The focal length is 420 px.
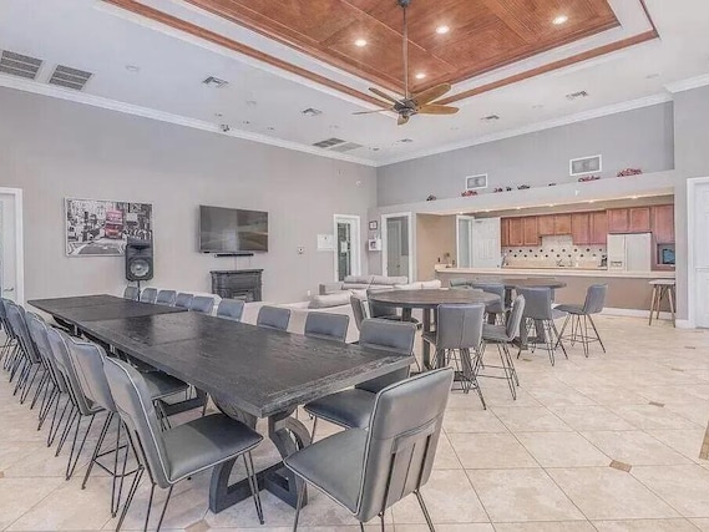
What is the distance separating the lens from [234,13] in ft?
14.0

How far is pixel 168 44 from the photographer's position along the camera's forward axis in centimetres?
459

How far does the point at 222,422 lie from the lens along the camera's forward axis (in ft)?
6.69

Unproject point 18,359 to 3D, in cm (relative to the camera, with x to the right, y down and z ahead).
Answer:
(-382, 106, 455)

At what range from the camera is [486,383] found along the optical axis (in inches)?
162

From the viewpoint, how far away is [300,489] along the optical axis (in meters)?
1.77

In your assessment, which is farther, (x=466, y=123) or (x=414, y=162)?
(x=414, y=162)

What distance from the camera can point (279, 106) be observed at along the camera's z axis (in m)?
6.66

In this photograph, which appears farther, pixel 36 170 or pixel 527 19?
pixel 36 170

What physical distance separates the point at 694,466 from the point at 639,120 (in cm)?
644

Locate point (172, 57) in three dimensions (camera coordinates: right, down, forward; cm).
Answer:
(-219, -251, 492)

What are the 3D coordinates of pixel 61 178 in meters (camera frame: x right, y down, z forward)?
(-4.32, -1.29, 5.95)

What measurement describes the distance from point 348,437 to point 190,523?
879mm

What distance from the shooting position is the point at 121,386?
1571mm

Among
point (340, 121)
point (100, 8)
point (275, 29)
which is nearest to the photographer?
point (100, 8)

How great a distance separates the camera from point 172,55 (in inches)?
191

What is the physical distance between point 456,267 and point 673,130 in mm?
5109

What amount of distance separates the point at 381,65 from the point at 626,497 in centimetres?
533

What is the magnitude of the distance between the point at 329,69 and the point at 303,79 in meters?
0.42

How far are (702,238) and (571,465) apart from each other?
5.77m

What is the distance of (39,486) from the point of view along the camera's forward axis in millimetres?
2228

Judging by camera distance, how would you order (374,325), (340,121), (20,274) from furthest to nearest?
1. (340,121)
2. (20,274)
3. (374,325)

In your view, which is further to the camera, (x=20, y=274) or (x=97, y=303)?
(x=20, y=274)
